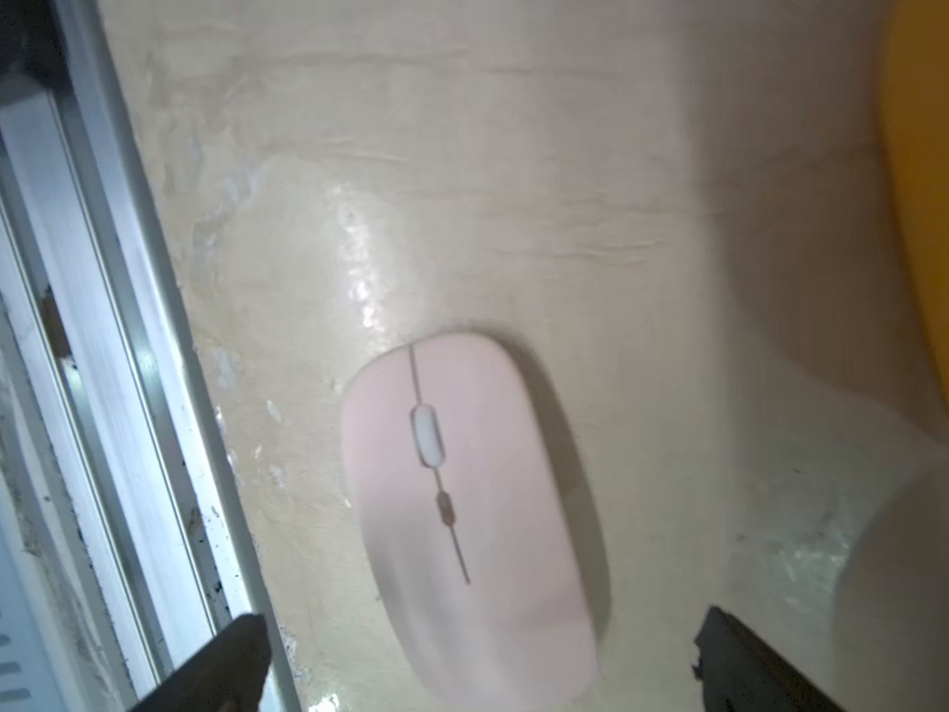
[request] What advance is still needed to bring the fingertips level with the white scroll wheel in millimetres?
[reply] 49
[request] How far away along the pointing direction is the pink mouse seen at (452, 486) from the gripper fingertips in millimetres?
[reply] 41
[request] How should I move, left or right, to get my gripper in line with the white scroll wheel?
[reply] left
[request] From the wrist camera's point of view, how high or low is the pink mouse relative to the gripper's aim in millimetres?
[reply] up 9
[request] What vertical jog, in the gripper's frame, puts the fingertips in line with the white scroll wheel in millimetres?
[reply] up 27
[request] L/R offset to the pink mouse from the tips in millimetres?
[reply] left 9
